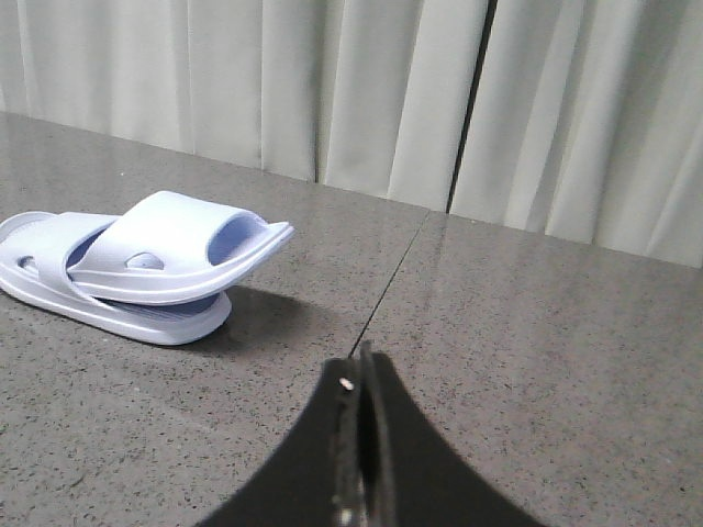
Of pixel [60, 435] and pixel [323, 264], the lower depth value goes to pixel [60, 435].
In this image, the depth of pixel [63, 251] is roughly 42.8 centimetres.
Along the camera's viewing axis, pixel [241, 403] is 37.2 centimetres out.
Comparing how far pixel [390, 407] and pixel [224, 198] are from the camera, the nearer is pixel [390, 407].
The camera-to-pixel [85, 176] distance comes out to 71.7 centimetres.
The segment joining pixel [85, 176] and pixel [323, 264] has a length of 36.8 centimetres.
